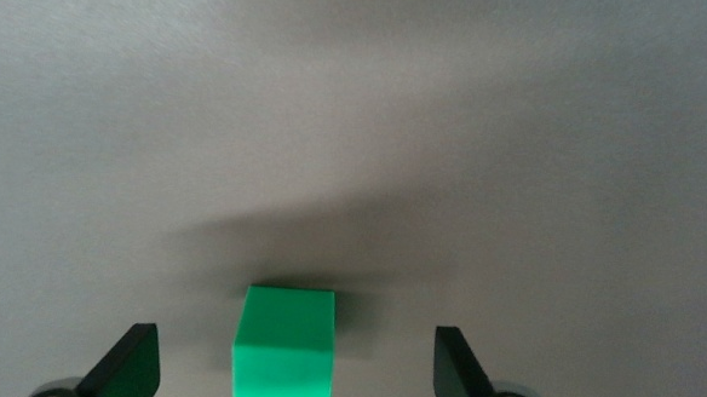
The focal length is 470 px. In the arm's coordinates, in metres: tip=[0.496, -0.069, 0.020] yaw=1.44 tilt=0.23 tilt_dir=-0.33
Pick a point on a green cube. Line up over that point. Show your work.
Green cube: pixel (283, 341)
Going straight down, the gripper lands at: (297, 355)
Gap right in the image ≈ -0.004 m
Gap up in the image ≈ 0.013 m
Image right, in the arm's axes = (cos(yaw), sin(yaw)) = (cos(1.44), sin(1.44)) = (0.130, 0.991)
Image up, in the arm's axes = (-sin(yaw), cos(yaw)) = (-0.991, 0.130)
Move = gap right × image right + gap up × image up = -0.004 × (0.130, 0.991) + 0.013 × (-0.991, 0.130) = (-0.013, -0.002) m
New position = tip + move = (0.496, -0.069) + (-0.013, -0.002) = (0.483, -0.071) m
Length of the move = √((-0.013)² + (-0.002)²) = 0.013 m
Lined up already (within 0.02 m)? 0.013 < 0.02, so yes
